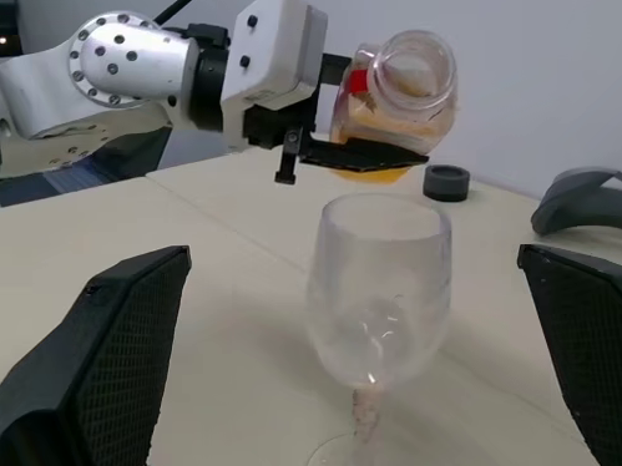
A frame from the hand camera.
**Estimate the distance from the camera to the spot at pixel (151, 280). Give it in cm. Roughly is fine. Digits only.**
8

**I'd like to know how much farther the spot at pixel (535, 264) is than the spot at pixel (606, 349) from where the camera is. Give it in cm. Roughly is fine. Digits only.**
2

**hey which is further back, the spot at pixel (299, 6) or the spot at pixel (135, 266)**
spot at pixel (299, 6)

